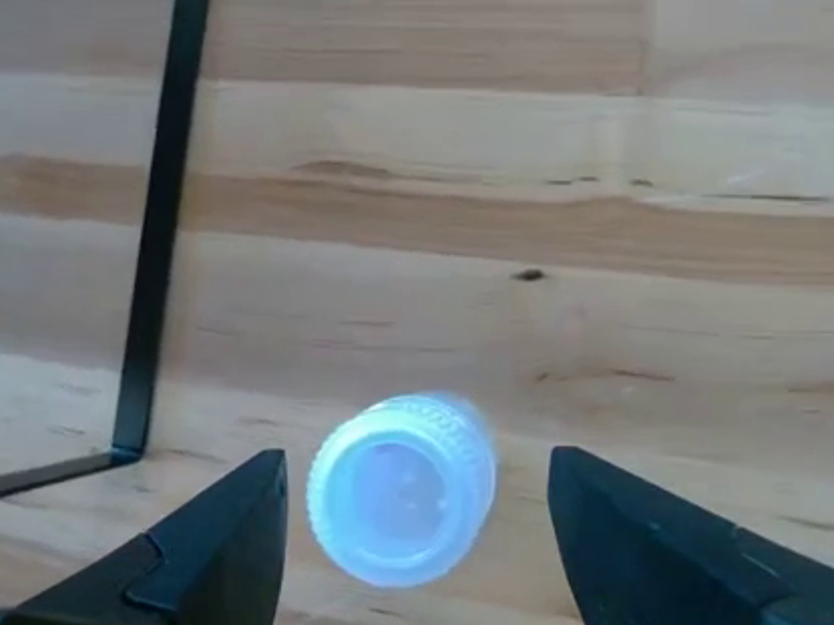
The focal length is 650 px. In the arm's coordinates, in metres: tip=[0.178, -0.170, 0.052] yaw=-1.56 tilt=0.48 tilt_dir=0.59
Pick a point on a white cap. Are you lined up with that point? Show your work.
White cap: at (404, 463)
Spot straight below the gripper: (433, 471)
Offset right in the picture ~ -0.005 m
Offset up in the picture ~ 0.002 m
Picture right, in the arm's axes = (cos(yaw), sin(yaw)) = (cos(-1.56), sin(-1.56)) = (0.011, -1.000)
Picture up, in the arm's axes = (-sin(yaw), cos(yaw)) = (1.000, 0.011)
Move = offset right * picture right + offset up * picture up = -0.005 * (0.011, -1.000) + 0.002 * (1.000, 0.011) = (0.002, 0.005) m
Target = tip + move = (0.178, -0.170) + (0.002, 0.005) = (0.180, -0.165) m
Distance to move = sqrt(0.002**2 + 0.005**2) = 0.005 m
Lined up (within 0.02 m)? 0.005 < 0.02, so yes
